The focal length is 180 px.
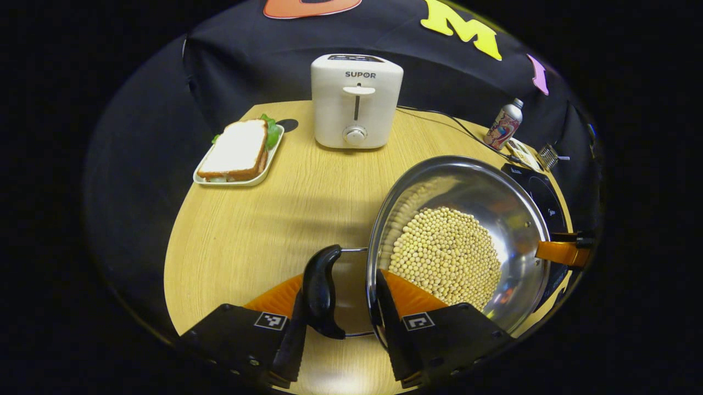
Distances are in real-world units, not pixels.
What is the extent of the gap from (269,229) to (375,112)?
0.681ft

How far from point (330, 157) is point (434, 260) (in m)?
0.209

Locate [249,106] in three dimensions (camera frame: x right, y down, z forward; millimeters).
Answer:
(-303, -321, 394)

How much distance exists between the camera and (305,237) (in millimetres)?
180

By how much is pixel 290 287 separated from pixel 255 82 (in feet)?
1.788

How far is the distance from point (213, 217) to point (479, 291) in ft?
1.168

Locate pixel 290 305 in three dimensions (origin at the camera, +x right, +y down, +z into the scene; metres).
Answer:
(-0.036, 0.072, 0.084)

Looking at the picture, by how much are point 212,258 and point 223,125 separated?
512 mm

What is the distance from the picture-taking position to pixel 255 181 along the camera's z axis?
0.199 meters

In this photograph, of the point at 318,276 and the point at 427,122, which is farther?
the point at 427,122

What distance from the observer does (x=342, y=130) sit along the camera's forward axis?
0.724 feet

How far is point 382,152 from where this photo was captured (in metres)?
0.267

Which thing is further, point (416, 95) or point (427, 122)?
point (416, 95)

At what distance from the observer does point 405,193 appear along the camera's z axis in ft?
0.531

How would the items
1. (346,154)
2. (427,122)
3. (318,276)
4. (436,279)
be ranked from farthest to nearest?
1. (427,122)
2. (346,154)
3. (436,279)
4. (318,276)

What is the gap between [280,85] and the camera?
359 mm

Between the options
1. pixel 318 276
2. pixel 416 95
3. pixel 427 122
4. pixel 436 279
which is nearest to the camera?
pixel 318 276

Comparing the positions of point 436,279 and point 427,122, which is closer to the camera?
point 436,279

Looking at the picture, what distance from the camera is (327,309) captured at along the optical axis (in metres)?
0.092

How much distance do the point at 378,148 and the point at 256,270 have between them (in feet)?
0.853

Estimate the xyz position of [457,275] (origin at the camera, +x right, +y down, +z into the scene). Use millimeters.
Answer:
(126, 101, 161)

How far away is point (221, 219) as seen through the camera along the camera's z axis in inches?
7.03

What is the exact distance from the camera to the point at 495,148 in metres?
0.312
